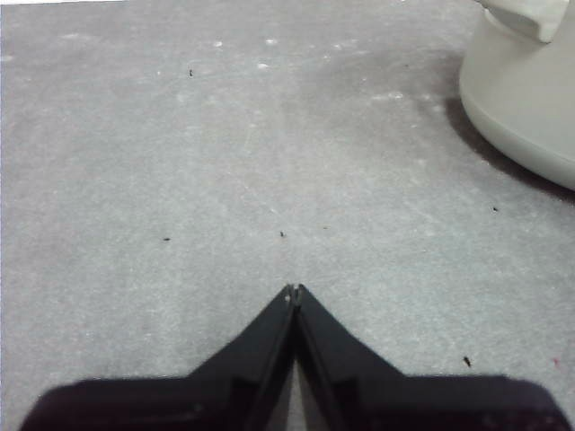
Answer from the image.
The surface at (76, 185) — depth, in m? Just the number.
0.291
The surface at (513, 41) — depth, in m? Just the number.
0.264
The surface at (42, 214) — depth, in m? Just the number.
0.269
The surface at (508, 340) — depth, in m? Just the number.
0.206
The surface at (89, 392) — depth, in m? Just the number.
0.055
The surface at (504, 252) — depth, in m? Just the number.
0.249
